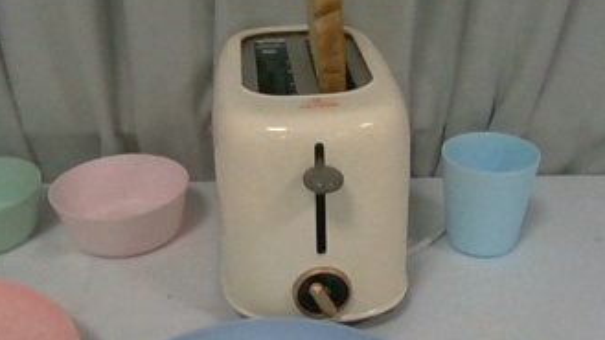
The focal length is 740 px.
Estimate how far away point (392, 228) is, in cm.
49.1
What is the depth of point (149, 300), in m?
0.566
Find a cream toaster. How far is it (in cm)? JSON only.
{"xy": [311, 160], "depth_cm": 45.0}
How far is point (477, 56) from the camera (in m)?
0.627
